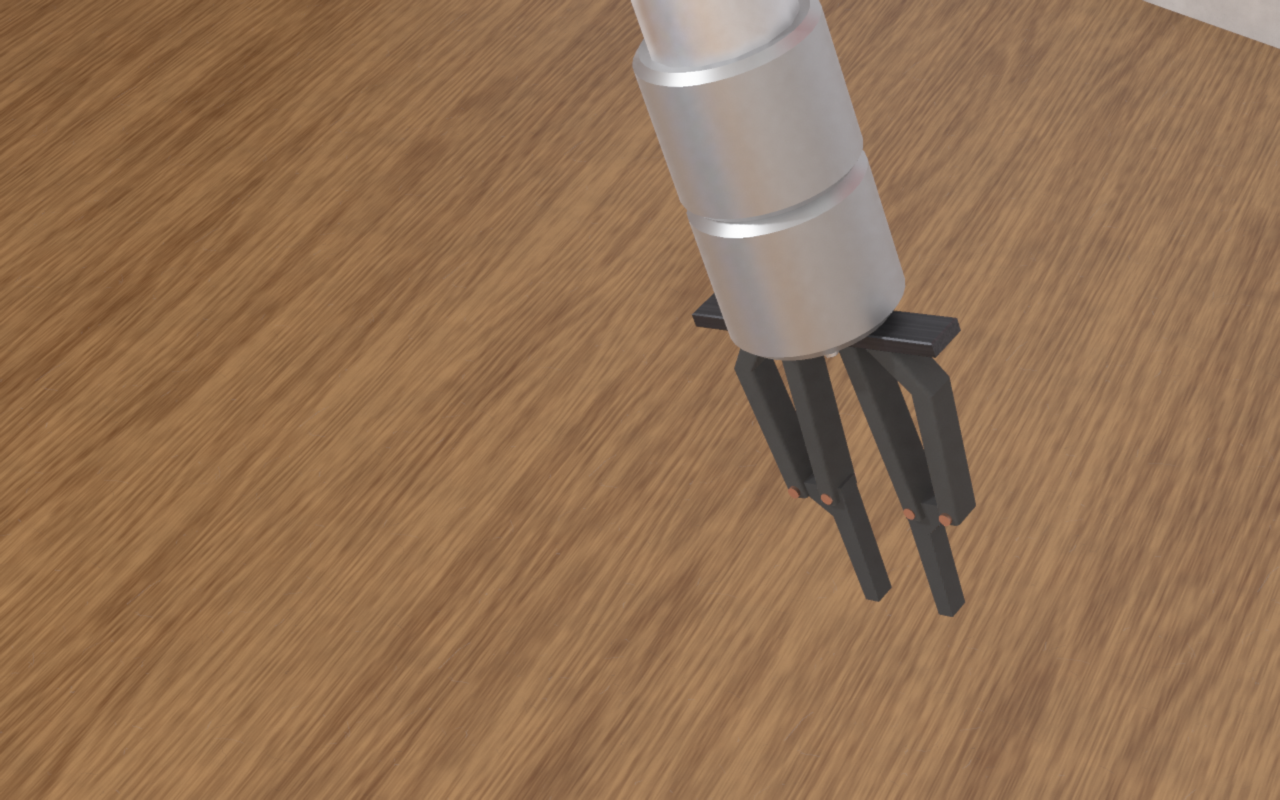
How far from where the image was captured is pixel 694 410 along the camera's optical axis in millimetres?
2587

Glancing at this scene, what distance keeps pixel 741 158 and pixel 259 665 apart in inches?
60.16

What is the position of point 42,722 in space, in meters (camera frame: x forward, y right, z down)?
(2.228, -0.508, 0.274)

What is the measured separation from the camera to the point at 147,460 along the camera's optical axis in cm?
258.1

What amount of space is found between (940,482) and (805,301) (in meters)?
0.088

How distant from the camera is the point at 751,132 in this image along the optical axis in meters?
0.818

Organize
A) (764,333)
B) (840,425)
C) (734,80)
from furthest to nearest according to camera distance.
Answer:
(840,425) → (764,333) → (734,80)

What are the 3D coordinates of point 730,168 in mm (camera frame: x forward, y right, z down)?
(826, 29, -73)

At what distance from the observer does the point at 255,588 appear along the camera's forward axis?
2.377m

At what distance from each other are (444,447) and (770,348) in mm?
1714

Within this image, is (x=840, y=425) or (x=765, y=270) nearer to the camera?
(x=765, y=270)

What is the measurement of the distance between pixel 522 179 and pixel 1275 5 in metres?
0.949

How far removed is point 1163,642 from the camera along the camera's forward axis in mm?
2210

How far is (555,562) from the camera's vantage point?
2.378m

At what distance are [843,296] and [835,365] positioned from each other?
179.4cm

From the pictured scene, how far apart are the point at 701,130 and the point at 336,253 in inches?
84.30

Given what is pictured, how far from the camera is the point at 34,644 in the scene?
2327 millimetres

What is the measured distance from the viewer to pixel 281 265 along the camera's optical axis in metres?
2.916

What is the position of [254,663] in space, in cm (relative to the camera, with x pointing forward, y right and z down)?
(227.9, -33.5, 22.9)

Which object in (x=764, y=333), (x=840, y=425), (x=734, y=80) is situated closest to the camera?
(x=734, y=80)

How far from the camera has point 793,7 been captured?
32.35 inches

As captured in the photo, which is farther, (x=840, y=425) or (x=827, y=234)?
(x=840, y=425)
